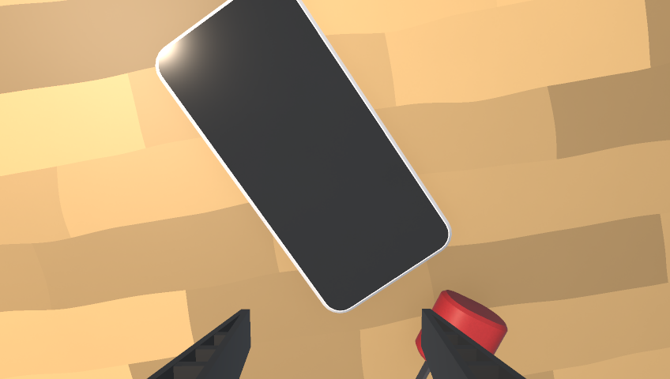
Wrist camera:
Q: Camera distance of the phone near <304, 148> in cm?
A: 17.8 cm
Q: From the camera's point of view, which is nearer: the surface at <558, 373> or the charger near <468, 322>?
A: The charger near <468, 322>
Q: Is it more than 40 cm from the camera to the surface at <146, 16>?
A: No
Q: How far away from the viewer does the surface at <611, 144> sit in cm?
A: 18.6 cm
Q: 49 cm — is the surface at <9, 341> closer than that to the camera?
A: Yes
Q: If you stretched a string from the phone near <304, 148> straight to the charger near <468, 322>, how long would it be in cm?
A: 10.3 cm
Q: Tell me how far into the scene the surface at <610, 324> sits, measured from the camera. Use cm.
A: 19.8 cm
